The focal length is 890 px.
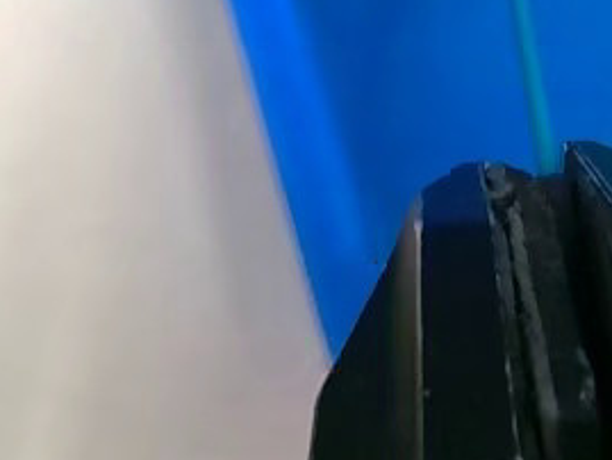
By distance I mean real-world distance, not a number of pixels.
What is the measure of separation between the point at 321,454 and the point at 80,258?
0.168m

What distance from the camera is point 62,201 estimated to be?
0.223m

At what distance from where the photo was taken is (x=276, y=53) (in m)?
0.149

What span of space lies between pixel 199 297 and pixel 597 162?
0.150 m

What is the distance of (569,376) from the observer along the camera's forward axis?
0.202ft

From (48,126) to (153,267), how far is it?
4.4 centimetres

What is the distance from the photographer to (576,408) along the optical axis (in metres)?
0.060

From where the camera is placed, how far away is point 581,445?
0.060 meters

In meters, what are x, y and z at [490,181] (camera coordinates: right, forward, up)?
(0.016, 0.078, 0.004)

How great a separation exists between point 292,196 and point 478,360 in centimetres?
7.7

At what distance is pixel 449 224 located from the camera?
0.236ft

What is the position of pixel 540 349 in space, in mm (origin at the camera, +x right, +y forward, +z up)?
(17, 63, -9)

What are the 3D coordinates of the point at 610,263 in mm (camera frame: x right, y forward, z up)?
(23, 66, -3)

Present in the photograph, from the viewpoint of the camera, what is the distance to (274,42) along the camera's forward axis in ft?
0.493

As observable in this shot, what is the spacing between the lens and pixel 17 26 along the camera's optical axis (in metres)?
0.231

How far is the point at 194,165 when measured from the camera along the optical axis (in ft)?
0.727
